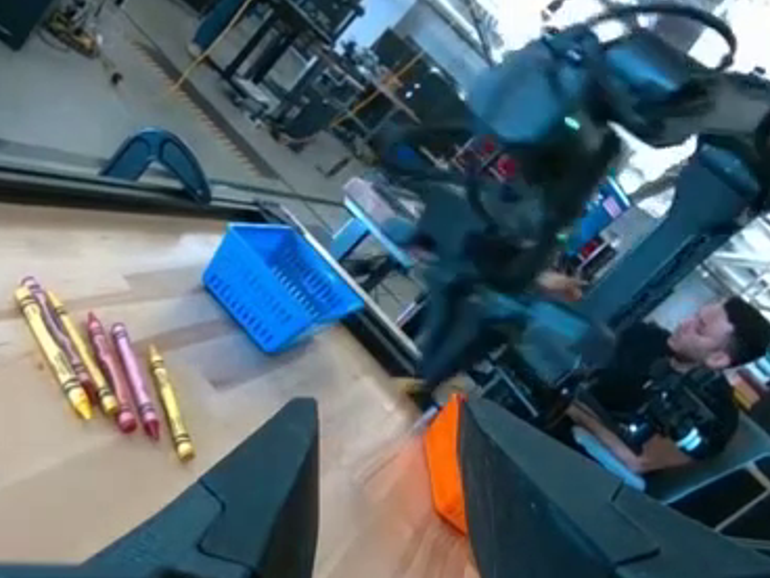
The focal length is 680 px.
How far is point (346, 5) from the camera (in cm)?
435.4
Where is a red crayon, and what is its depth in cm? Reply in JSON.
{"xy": [118, 329], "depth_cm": 42.1}
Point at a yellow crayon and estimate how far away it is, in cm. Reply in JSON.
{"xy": [72, 390], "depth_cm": 35.2}
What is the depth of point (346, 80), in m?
4.513
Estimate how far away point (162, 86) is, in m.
4.496
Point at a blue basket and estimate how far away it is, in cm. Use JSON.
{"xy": [273, 281], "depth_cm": 54.7}
